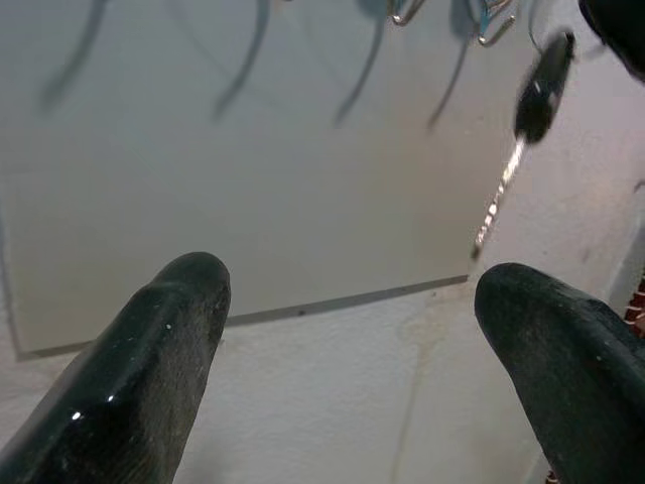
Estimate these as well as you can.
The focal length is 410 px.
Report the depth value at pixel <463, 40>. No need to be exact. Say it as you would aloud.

twenty-two centimetres

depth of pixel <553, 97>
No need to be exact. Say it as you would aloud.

fourteen centimetres

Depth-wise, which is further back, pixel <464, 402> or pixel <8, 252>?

pixel <464, 402>

